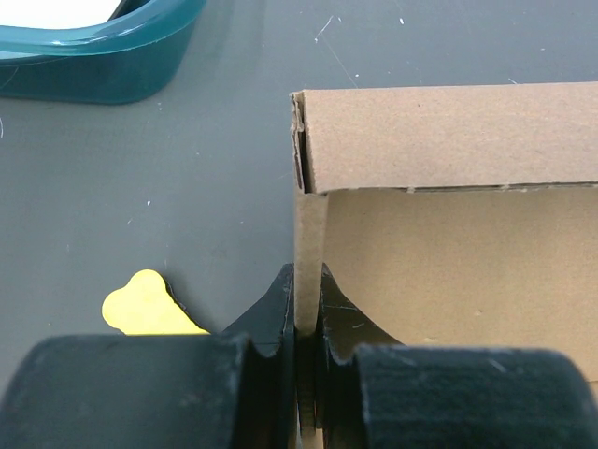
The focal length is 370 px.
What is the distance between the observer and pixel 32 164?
262 millimetres

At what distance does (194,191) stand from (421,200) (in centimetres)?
17.0

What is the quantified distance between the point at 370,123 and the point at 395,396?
0.079m

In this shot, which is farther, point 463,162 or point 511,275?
point 511,275

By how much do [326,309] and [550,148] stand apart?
0.068 m

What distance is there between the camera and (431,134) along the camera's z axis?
0.093 meters

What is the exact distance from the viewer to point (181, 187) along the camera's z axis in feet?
0.870

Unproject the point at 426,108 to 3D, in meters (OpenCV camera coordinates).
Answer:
(0.034, -0.033, 0.102)

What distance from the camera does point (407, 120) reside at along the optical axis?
0.098 metres

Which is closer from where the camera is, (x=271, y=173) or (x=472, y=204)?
(x=472, y=204)

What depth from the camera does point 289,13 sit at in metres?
0.346

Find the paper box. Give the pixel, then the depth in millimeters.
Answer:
(448, 243), 162 millimeters

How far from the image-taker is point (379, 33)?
34.6 centimetres

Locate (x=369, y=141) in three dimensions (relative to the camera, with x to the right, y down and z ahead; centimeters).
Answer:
(1.6, -2.1, 9.0)

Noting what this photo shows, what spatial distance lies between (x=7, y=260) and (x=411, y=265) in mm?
251

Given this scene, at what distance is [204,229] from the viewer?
254mm

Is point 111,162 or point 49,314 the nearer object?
point 49,314

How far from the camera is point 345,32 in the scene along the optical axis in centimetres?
34.2
